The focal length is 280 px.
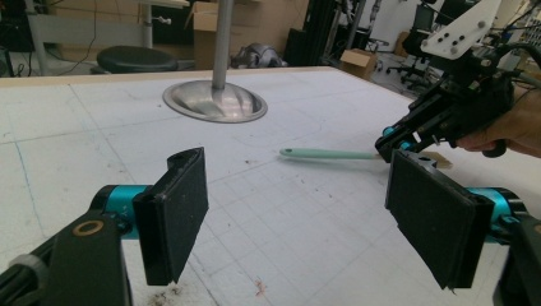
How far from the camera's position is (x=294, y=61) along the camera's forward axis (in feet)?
10.724

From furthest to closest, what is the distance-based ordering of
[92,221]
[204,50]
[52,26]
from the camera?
[204,50], [52,26], [92,221]

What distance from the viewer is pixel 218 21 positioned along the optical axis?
348mm

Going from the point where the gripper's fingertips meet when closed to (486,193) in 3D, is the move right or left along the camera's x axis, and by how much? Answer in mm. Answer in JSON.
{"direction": "right", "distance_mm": 49}

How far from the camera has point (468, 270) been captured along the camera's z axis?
2.70 inches

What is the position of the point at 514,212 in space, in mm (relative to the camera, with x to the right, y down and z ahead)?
(62, 15, 70)

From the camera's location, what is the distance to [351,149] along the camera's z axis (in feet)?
1.166

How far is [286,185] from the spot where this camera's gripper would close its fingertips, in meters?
0.153

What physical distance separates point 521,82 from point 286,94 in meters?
0.309

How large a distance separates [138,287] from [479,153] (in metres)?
0.495

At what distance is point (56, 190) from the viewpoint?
20.4 centimetres

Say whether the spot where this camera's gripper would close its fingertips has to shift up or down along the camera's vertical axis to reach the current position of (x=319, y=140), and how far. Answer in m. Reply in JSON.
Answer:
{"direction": "up", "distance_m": 0.023}

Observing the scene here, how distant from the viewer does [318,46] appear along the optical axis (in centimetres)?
148.0

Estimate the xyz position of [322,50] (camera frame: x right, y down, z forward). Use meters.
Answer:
(0.283, -0.562, 1.517)

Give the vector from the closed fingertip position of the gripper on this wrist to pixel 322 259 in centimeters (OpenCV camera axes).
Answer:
(2.7, 6.9, 8.4)

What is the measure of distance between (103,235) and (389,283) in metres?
0.192

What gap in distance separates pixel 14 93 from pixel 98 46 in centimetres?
176.1

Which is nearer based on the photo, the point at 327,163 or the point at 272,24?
the point at 327,163

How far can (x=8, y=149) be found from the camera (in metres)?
0.232

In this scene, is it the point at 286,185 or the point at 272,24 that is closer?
the point at 286,185

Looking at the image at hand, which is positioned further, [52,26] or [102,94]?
[52,26]

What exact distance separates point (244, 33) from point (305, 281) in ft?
10.086

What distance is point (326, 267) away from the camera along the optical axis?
19.3 cm

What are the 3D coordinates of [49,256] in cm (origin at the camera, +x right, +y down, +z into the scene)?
(-4.9, 2.3, 6.0)

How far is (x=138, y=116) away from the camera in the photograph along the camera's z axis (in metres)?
0.322

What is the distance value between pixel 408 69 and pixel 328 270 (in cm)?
395.6

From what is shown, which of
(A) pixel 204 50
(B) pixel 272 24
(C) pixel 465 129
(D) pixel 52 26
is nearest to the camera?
(C) pixel 465 129
